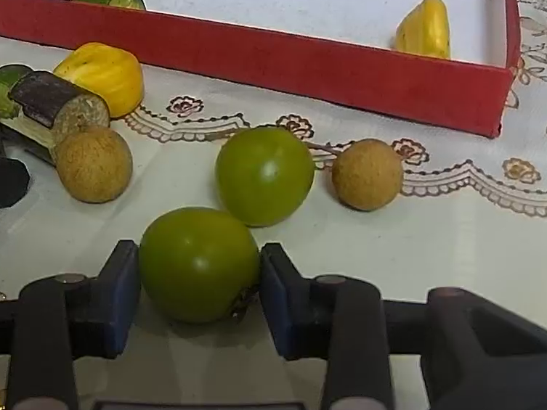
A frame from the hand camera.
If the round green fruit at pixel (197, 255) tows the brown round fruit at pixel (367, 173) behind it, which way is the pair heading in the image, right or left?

Left.

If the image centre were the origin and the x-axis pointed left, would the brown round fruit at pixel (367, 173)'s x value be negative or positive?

Negative.

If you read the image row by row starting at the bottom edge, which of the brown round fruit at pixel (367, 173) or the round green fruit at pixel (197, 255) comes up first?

The round green fruit.

